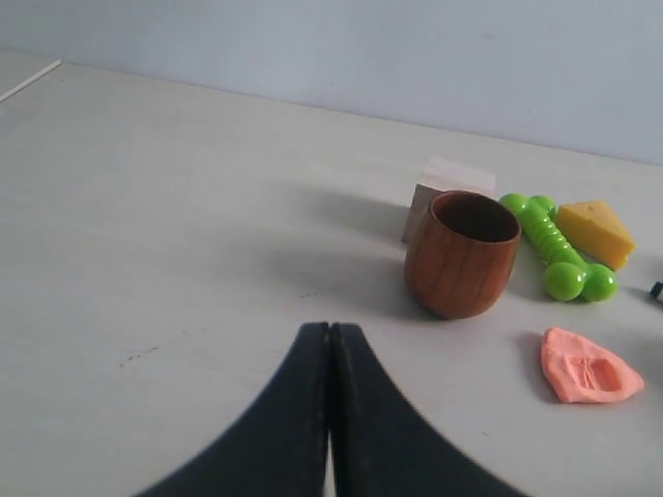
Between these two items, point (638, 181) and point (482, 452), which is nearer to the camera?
point (482, 452)

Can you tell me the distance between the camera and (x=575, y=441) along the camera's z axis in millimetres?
313

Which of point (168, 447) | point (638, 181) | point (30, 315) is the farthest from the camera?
point (638, 181)

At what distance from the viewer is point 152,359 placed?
0.314 m

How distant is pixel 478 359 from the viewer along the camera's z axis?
13.92 inches

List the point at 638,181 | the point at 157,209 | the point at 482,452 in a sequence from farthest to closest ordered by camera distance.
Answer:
the point at 638,181 > the point at 157,209 > the point at 482,452

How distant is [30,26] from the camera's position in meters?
0.635

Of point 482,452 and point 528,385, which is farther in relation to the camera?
point 528,385

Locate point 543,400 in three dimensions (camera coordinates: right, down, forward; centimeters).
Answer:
(13.8, 11.3, 33.4)

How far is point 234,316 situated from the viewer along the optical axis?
1.153 feet

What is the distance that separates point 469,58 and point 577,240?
0.857 ft

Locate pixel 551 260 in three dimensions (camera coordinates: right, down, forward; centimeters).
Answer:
(19.0, 3.0, 43.9)

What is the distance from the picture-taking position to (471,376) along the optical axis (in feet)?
1.118

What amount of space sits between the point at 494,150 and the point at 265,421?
62.2 centimetres

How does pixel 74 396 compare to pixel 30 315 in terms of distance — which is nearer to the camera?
pixel 74 396

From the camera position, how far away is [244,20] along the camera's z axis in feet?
1.998

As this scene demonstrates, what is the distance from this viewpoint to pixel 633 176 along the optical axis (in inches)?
25.39

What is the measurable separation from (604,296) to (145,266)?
1.176 feet

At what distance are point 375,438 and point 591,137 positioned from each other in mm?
696

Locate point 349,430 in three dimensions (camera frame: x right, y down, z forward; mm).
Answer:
(3, 30, 75)

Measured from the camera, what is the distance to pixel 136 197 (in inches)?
17.54

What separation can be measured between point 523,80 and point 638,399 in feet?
1.340

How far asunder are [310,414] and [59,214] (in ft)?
1.300
